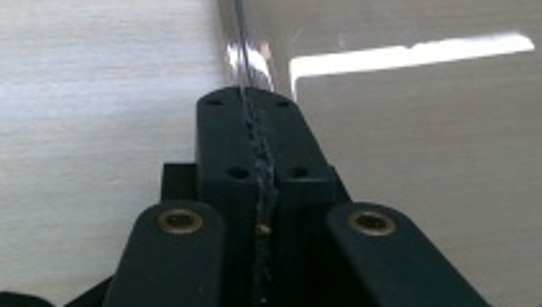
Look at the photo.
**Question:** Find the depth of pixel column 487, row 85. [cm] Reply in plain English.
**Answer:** The distance from the camera to pixel column 487, row 85 is 14.0 centimetres.

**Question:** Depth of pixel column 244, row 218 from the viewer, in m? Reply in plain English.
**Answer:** Measured from the camera, pixel column 244, row 218 is 0.080 metres away.

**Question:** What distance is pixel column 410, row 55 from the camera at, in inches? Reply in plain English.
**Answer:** The range from the camera to pixel column 410, row 55 is 5.4 inches.

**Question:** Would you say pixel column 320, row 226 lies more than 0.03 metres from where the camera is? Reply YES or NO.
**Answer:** YES

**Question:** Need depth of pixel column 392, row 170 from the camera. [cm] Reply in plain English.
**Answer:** The distance from the camera to pixel column 392, row 170 is 12.8 centimetres.

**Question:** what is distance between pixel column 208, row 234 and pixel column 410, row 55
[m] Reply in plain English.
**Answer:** Measured point to point, pixel column 208, row 234 and pixel column 410, row 55 are 0.087 metres apart.

